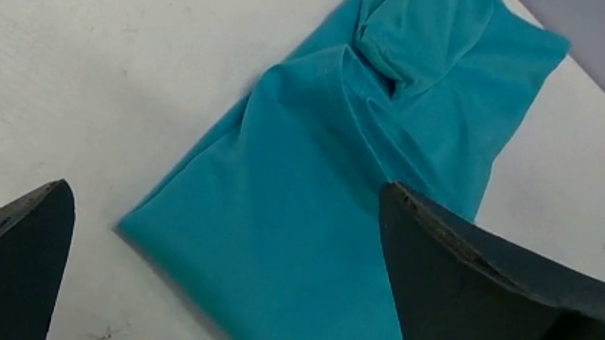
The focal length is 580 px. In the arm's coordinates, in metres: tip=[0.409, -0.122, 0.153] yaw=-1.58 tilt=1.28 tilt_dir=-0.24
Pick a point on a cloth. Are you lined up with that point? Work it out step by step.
Cloth: at (416, 82)
Going straight down, the gripper lands at: (56, 238)
Offset right in the picture ≈ 0.218 m
Offset up in the picture ≈ 0.117 m
Picture right, in the arm's axes = (cos(yaw), sin(yaw)) = (cos(-1.58), sin(-1.58)) = (-0.009, -1.000)
Picture up, in the arm's axes = (-sin(yaw), cos(yaw)) = (1.000, -0.009)
Move = offset right × picture right + offset up × picture up = 0.218 × (-0.009, -1.000) + 0.117 × (1.000, -0.009) = (0.115, -0.219) m
New position = tip + move = (0.409, -0.122) + (0.115, -0.219) = (0.524, -0.341) m
Length of the move = √(0.115² + (-0.219)²) = 0.247 m
Lined up (within 0.02 m)? 0.247 ≥ 0.02, so no
